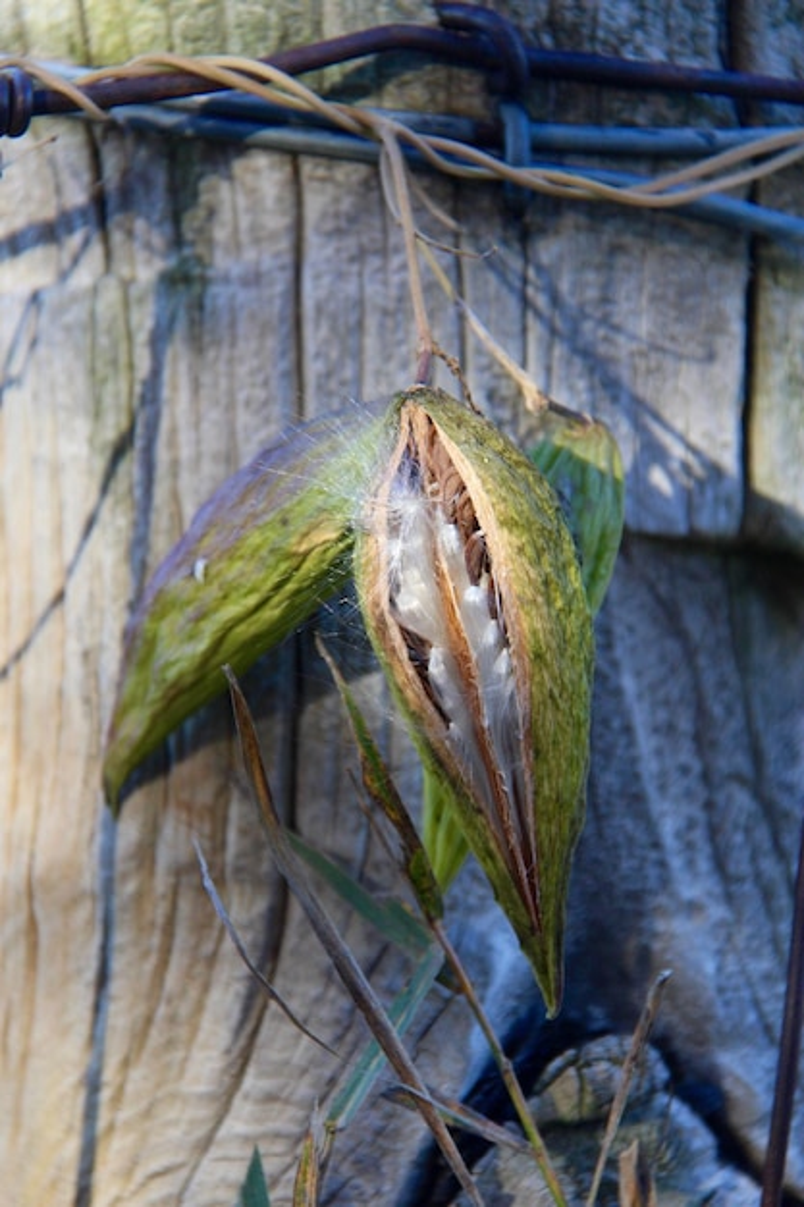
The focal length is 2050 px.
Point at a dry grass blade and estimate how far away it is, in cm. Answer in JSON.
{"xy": [336, 941], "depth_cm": 28.9}
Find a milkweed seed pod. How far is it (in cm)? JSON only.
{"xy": [482, 648], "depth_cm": 26.9}
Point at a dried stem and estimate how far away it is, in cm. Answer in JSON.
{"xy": [504, 1069], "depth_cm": 29.5}
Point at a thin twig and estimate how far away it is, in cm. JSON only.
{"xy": [409, 249], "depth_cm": 28.6}
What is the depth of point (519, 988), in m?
0.320
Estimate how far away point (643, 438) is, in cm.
32.7
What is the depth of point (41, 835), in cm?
31.6
